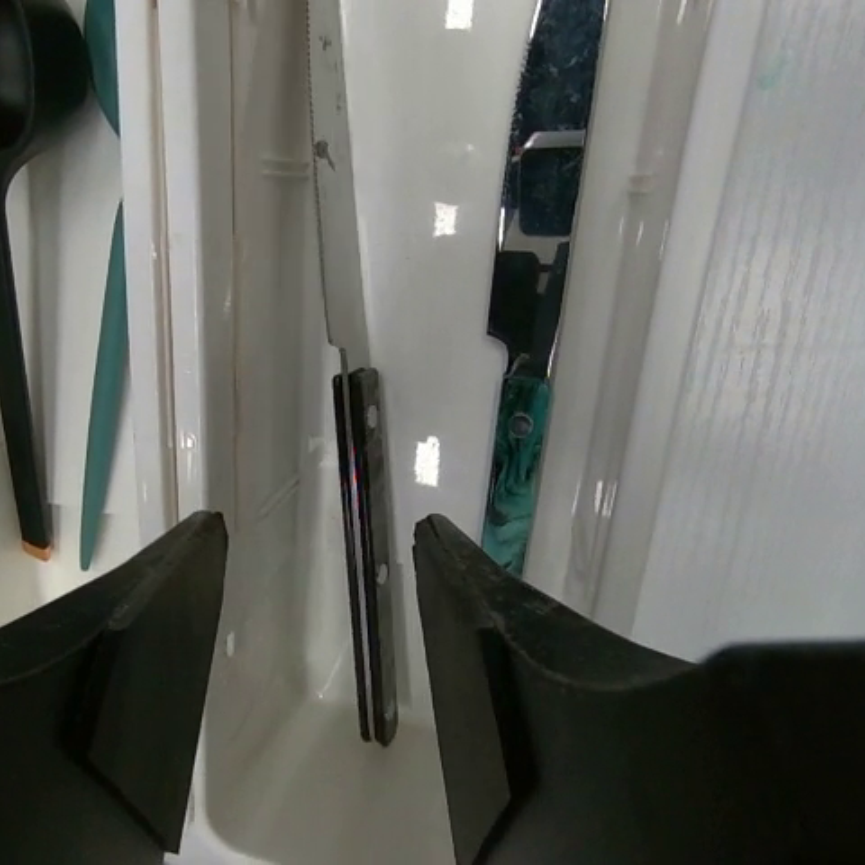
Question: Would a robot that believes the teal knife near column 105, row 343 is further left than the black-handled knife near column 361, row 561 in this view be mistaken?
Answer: no

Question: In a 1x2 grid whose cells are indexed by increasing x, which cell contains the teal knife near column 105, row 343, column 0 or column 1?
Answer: column 0

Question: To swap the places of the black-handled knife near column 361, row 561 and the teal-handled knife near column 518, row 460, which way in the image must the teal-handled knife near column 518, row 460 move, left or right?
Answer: left

